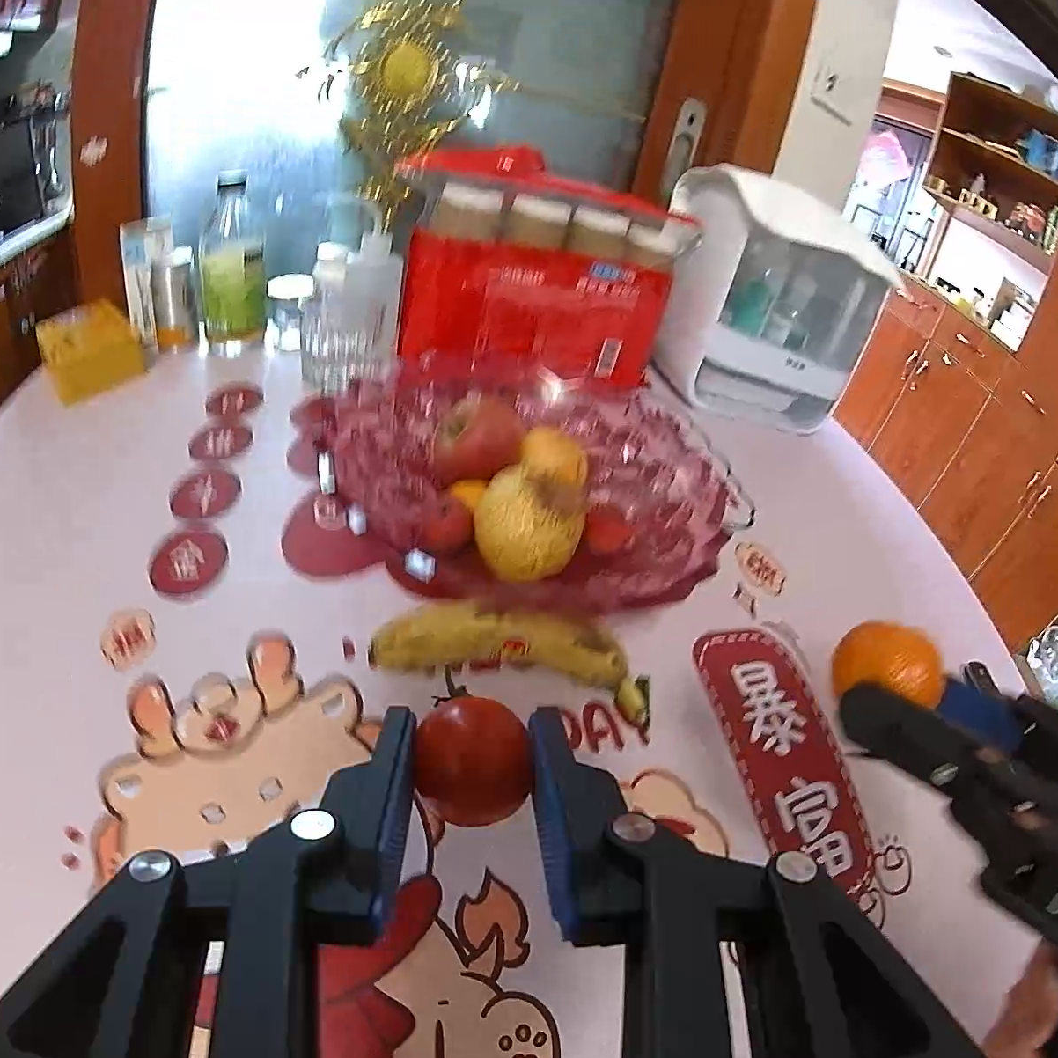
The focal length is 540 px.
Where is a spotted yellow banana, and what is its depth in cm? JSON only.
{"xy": [500, 644], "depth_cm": 28.7}
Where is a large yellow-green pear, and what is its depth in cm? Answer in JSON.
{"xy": [526, 530], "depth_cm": 30.2}
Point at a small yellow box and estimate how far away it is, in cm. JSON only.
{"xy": [91, 349], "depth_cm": 41.2}
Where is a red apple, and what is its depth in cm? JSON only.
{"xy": [476, 431], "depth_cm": 35.4}
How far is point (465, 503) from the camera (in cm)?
33.3
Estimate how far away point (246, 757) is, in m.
0.247
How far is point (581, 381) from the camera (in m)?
0.421
